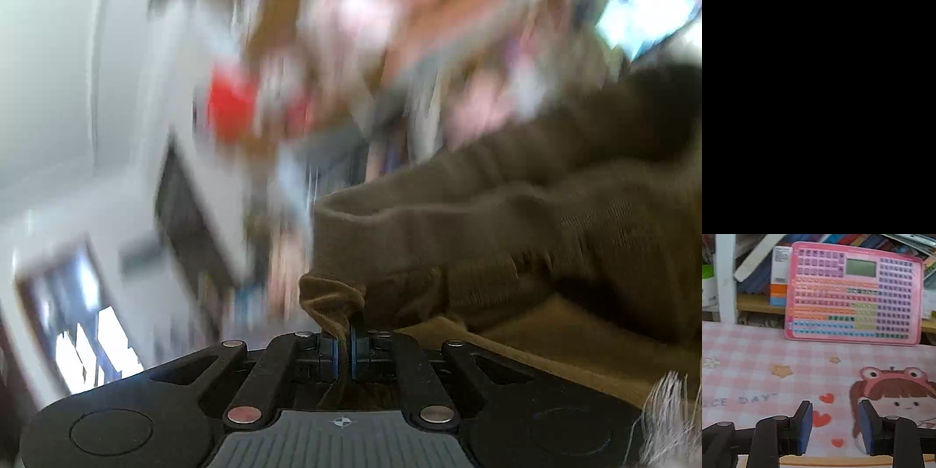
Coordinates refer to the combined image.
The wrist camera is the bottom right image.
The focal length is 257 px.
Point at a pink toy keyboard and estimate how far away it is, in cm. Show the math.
Position in the image: (854, 294)
Edge pixels: (852, 343), (856, 247)
Apparent span = sqrt((856 - 852)^2 + (343 - 247)^2) = 96 px
True span ≈ 21.5 cm
Distance from the camera = focal length * true span / apparent span = 257 * 21.5 / 96 = 57.6 cm
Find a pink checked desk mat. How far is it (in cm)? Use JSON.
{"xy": [705, 383], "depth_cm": 39.4}
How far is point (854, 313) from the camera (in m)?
0.557
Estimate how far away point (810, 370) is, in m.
0.469
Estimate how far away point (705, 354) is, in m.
0.461
